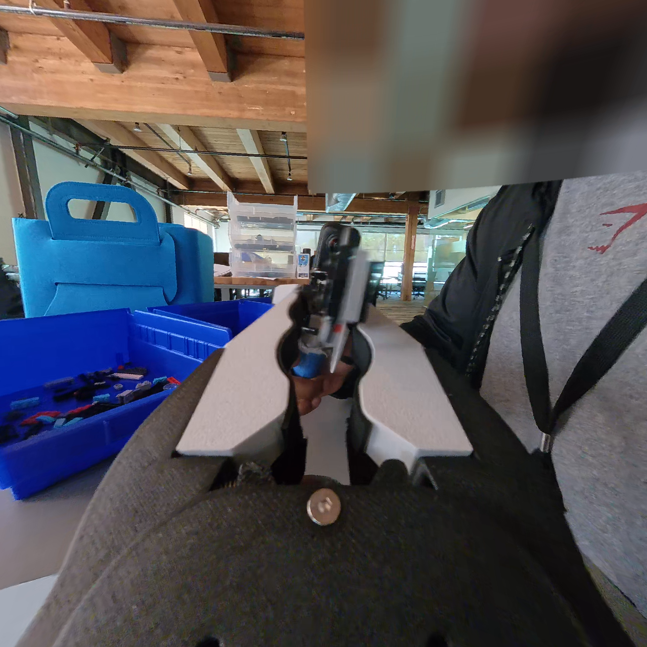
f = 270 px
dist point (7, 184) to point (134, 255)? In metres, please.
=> 5.16 metres
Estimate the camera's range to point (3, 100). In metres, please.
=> 3.12 metres
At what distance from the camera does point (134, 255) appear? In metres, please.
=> 0.54 metres
